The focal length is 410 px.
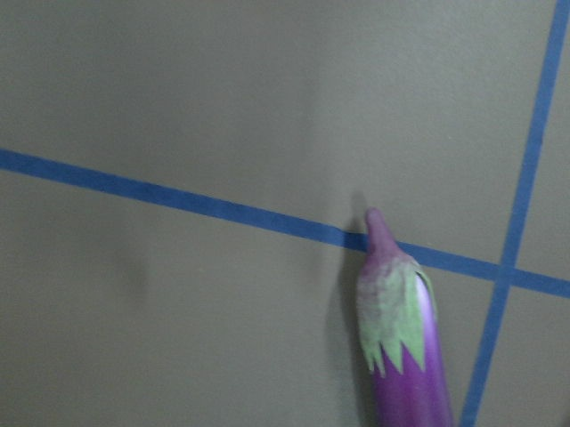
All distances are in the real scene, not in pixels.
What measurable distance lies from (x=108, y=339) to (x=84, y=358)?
0.053 ft

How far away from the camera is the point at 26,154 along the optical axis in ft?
0.702

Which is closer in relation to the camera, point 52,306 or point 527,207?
point 52,306

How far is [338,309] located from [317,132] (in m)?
0.101

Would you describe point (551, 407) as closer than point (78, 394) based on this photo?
No

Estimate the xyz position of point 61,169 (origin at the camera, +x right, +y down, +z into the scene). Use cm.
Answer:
(-11.7, -2.4, 21.7)

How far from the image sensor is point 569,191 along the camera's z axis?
245mm

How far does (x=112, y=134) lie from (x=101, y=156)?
0.041 ft

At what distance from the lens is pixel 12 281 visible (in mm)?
212

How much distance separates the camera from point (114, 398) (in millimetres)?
224

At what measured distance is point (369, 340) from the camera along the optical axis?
22.9cm

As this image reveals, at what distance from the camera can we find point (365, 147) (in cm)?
23.2

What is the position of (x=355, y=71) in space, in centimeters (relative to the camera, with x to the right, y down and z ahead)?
(3.9, -8.0, 23.0)

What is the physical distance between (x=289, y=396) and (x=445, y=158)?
0.537ft

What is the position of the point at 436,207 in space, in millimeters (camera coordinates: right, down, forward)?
(88, -4, 240)

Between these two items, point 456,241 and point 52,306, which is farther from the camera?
point 456,241

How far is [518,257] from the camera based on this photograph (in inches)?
9.68

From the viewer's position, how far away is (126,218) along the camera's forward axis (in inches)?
8.68

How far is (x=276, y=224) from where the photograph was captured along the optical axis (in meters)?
0.230

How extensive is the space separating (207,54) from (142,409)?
0.642ft

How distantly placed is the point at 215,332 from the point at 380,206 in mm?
116
